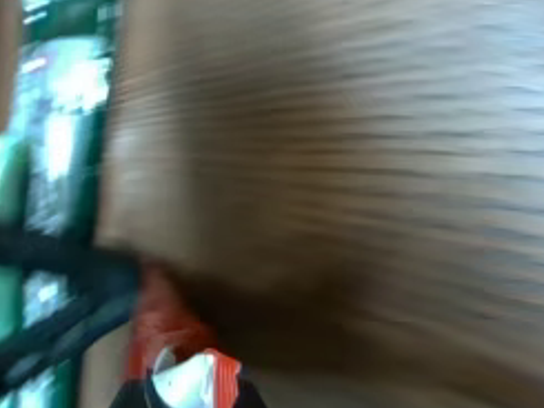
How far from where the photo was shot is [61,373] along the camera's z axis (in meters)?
0.265

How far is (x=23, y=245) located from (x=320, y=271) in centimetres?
8.4

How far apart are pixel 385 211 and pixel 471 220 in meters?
0.019

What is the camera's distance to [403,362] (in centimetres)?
11.7

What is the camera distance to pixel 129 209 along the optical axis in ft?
0.742

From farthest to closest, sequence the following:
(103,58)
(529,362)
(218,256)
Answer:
(103,58) → (218,256) → (529,362)

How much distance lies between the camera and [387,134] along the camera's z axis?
120 millimetres

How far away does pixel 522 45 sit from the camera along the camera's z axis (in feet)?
0.320

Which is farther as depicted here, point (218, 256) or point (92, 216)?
point (92, 216)

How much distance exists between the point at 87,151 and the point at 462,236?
173mm

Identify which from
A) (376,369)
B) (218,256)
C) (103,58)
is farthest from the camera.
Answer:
(103,58)

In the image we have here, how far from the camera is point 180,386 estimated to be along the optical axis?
85 millimetres

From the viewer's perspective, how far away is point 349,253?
0.422 ft

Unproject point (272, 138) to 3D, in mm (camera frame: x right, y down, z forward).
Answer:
(0, -14, 152)

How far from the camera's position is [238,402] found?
0.086m

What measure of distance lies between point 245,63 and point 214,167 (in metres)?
0.027

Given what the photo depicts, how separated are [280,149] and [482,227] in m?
0.055

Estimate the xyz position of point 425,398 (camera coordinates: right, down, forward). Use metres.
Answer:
(0.022, 0.029, 0.112)

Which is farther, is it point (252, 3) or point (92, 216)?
point (92, 216)

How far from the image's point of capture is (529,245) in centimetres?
9.6

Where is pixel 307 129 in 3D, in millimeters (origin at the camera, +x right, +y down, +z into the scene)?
(7, -15, 140)

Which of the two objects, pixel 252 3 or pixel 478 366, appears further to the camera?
pixel 252 3

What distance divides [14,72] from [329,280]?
0.333 meters
